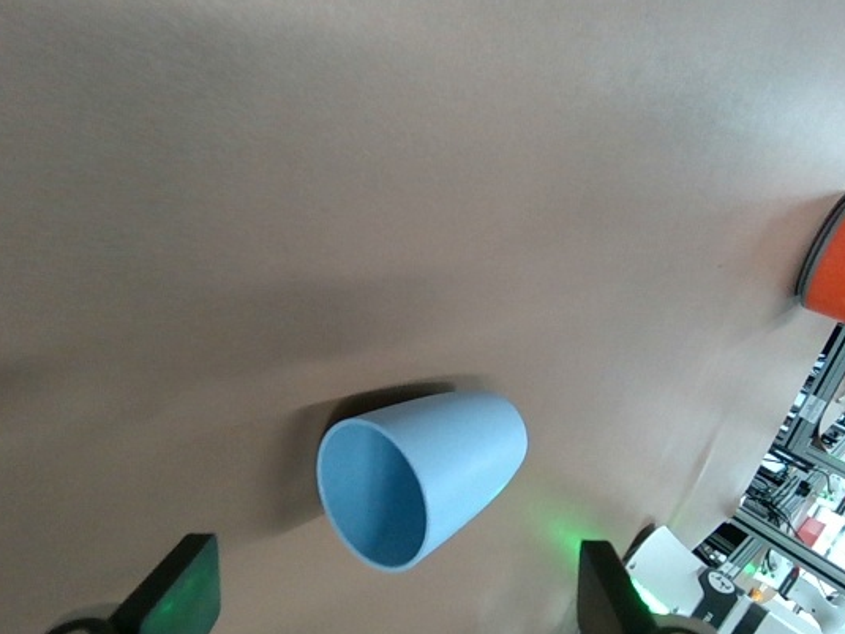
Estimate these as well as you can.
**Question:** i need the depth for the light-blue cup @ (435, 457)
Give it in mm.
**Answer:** 287 mm.

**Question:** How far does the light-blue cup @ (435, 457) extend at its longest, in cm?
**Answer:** 12 cm.

